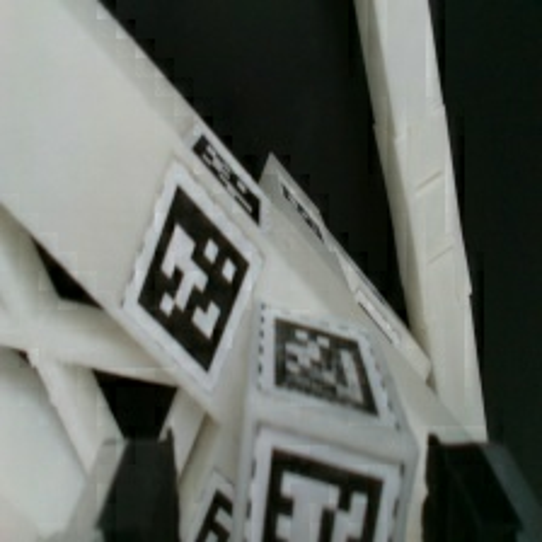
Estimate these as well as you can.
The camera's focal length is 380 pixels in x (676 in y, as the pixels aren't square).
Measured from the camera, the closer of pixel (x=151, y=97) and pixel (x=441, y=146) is pixel (x=151, y=97).
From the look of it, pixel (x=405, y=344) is 7.2 in from the camera.
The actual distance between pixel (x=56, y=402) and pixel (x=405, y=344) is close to 5.7 in.
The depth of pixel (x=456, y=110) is 7.5 in.
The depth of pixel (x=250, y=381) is 2.7 in.
